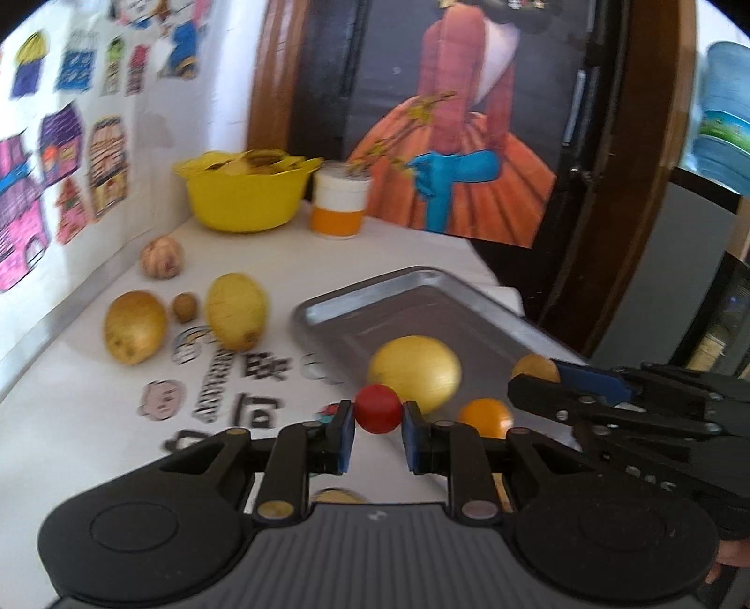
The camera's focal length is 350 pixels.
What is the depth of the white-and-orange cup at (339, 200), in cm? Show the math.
True span ≈ 7.7 cm
Edges: (313, 195), (366, 206)
Span in pixels = √((366 − 313)² + (206 − 195)²) = 54 px
Distance from the camera = focal length × true span / span in pixels = 350 × 7.7 / 54 = 49.9 cm
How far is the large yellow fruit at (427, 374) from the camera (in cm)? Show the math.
True span ≈ 5.8 cm
Edges: (379, 348), (455, 390)
Span in pixels = √((455 − 379)² + (390 − 348)²) = 87 px
Distance from the camera = focal length × true span / span in pixels = 350 × 5.8 / 87 = 23.3 cm
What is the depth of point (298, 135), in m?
0.700
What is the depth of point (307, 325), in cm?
29.3
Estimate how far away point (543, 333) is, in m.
0.317
